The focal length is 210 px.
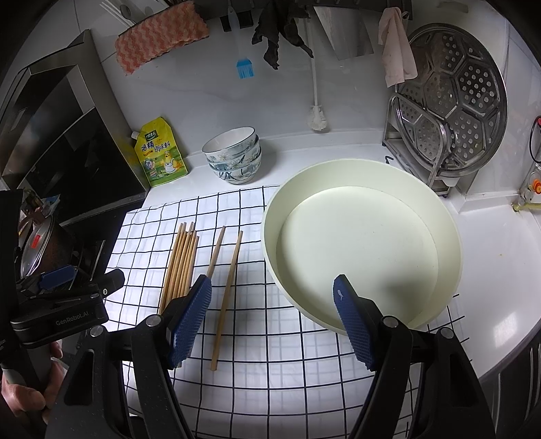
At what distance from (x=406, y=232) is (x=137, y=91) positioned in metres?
0.650

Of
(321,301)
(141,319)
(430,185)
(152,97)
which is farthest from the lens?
(152,97)

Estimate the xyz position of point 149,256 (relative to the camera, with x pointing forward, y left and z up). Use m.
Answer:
(0.374, 0.248, -0.072)

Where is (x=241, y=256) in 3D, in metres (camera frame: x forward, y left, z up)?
(0.344, 0.048, -0.061)

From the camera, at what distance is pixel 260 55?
1.138 ft

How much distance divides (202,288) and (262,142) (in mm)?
467

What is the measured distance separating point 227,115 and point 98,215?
0.525m

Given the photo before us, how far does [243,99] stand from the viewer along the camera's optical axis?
0.428 m

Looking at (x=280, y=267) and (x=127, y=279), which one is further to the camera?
(x=127, y=279)

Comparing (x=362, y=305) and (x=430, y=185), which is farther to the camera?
(x=430, y=185)

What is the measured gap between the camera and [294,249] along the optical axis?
310 millimetres

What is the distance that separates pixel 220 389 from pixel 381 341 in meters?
0.256

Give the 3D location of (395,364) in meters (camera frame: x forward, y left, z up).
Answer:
(0.049, -0.042, -0.048)

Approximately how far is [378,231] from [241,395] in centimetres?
31.5

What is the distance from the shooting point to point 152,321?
0.071 metres

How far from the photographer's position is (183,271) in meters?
0.339

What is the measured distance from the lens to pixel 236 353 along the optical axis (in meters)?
0.244

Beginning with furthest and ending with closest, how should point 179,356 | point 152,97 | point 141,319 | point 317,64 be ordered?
point 152,97 > point 317,64 > point 141,319 > point 179,356

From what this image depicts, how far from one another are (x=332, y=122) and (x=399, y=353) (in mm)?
525

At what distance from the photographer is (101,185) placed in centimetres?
46.8

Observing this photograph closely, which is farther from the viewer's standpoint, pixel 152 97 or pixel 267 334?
pixel 152 97

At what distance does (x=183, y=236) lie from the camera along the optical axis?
0.388m

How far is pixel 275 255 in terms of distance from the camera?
11.74 inches
